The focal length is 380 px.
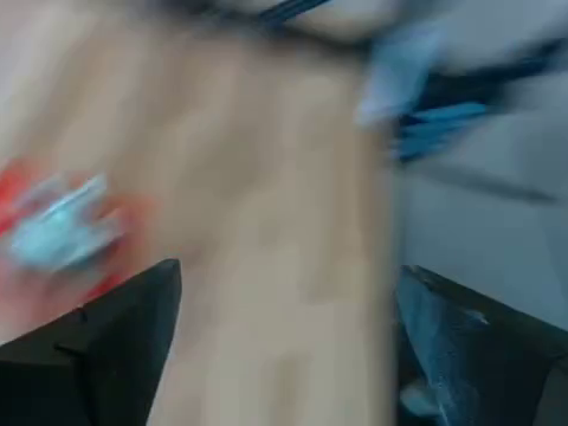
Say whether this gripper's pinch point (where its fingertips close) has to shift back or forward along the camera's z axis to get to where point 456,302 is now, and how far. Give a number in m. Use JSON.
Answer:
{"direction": "back", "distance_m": 0.022}

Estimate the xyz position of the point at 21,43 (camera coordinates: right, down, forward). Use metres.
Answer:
(-0.324, -0.210, 0.452)

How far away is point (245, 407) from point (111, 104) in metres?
0.38

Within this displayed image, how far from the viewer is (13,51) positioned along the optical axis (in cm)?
44.5

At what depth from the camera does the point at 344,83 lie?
581 millimetres

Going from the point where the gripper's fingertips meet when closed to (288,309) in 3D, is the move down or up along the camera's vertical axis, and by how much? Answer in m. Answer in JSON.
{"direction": "down", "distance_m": 0.089}

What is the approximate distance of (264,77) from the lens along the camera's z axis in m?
0.54

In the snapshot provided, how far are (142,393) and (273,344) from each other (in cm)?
34.7

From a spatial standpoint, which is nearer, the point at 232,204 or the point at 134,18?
the point at 232,204

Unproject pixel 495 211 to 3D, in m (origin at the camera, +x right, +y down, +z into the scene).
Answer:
(0.303, -0.002, 0.568)

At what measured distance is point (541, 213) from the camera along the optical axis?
22.50 inches

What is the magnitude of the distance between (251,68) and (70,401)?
0.54 m

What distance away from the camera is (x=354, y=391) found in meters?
0.42

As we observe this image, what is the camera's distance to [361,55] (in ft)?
2.01

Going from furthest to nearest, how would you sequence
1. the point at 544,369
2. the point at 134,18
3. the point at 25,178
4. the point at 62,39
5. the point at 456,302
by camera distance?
the point at 134,18, the point at 62,39, the point at 25,178, the point at 456,302, the point at 544,369

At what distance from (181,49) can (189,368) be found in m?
0.41

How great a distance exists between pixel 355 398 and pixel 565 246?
36.3 centimetres

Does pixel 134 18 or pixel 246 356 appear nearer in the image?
pixel 246 356

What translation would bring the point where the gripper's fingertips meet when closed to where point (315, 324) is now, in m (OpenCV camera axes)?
(0.031, 0.107, 0.326)

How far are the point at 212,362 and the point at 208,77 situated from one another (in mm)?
362

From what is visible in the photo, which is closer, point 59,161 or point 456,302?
point 456,302

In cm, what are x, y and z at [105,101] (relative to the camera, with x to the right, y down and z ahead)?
(-22.0, -13.8, 45.8)

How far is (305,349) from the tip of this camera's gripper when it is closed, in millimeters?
340

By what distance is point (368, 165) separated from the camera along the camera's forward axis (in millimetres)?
538

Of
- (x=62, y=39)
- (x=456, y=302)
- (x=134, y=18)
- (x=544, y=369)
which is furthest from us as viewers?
(x=134, y=18)

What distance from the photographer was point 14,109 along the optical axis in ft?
1.38

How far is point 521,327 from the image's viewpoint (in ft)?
0.24
